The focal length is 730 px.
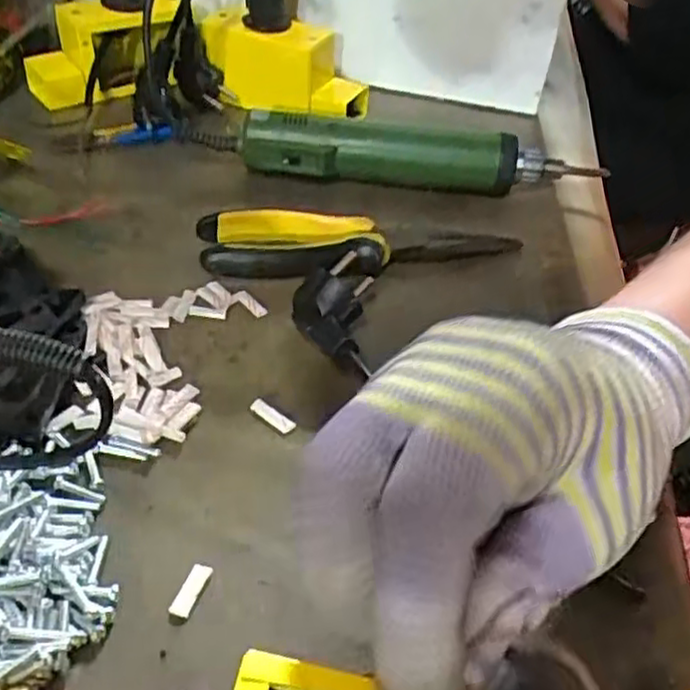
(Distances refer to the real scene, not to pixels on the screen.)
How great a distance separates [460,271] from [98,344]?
214 millimetres

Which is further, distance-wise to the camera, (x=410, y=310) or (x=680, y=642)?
(x=410, y=310)

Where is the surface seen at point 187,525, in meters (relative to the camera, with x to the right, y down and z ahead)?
(-0.062, 0.072, 0.288)

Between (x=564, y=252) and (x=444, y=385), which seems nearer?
(x=444, y=385)

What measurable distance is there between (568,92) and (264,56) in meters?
0.255

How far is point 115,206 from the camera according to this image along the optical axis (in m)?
0.454

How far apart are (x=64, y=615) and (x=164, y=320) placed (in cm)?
16.3

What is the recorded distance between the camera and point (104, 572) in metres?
0.270

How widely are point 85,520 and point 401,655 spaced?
0.574ft

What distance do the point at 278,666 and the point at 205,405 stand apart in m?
0.152

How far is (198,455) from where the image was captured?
315 millimetres

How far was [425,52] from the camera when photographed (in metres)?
0.626

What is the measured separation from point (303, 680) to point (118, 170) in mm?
374

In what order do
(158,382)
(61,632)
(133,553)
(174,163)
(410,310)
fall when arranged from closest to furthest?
(61,632) < (133,553) < (158,382) < (410,310) < (174,163)

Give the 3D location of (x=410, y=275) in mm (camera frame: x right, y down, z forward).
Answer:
(39, -41, 433)

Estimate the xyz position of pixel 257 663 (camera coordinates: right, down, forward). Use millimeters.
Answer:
(-25, 90, 205)

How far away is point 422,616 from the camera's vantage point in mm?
149

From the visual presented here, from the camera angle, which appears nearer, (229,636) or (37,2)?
(229,636)

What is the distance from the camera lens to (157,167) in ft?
1.613

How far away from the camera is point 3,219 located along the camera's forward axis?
1.392ft

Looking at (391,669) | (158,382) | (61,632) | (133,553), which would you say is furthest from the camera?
(158,382)

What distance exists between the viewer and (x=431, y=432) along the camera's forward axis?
0.160 metres

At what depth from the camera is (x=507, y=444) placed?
0.158 meters
